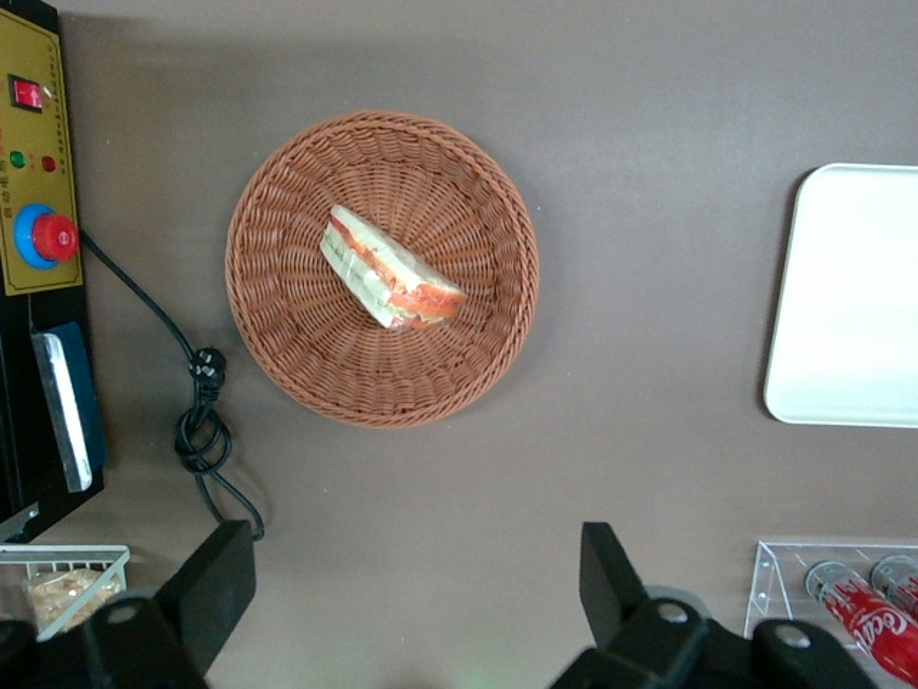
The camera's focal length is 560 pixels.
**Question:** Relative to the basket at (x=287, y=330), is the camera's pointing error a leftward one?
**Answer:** no

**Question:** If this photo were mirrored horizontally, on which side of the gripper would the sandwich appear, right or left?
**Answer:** right

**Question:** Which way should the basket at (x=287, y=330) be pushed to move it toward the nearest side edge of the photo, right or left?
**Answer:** left

